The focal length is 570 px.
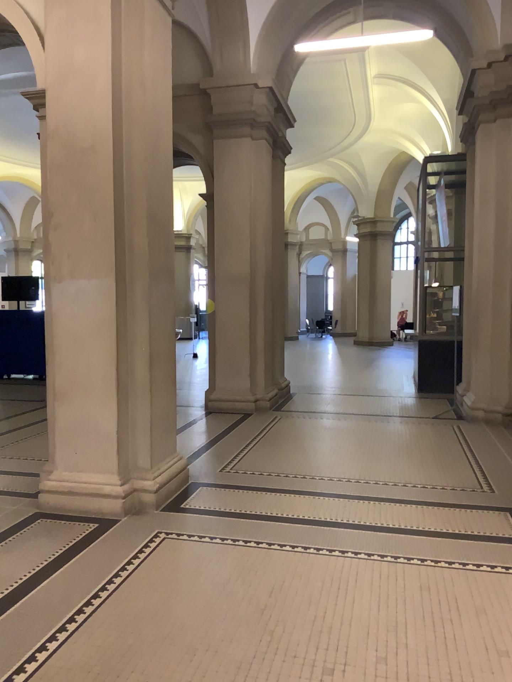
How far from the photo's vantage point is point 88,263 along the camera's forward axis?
4223mm

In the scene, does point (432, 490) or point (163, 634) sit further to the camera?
point (432, 490)

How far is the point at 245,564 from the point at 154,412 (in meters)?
1.47

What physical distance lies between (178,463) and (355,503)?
4.76ft

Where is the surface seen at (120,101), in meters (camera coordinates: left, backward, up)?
(1.00, -4.22, 1.73)

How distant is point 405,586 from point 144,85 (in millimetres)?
3820

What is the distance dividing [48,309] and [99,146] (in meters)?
1.27

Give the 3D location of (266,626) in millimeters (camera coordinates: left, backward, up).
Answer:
(-57, -2742, -1416)

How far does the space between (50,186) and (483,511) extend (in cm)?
405

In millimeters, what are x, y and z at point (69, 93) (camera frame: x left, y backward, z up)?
(1360, -4156, 1763)

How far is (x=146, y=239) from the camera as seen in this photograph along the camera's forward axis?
4266 mm

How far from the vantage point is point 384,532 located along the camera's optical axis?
3.87m

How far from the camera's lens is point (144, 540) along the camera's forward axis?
3.73 m

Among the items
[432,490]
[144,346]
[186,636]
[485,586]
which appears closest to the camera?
[186,636]

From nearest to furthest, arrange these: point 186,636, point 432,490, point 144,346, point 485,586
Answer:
point 186,636 → point 485,586 → point 144,346 → point 432,490

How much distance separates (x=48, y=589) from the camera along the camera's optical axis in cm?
309

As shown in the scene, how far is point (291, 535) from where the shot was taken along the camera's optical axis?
382 cm

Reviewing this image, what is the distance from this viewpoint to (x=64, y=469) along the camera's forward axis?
4.34m

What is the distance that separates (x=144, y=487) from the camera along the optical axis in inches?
169

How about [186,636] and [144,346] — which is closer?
[186,636]

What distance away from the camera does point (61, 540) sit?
3752 mm

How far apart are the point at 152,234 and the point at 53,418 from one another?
1.60m
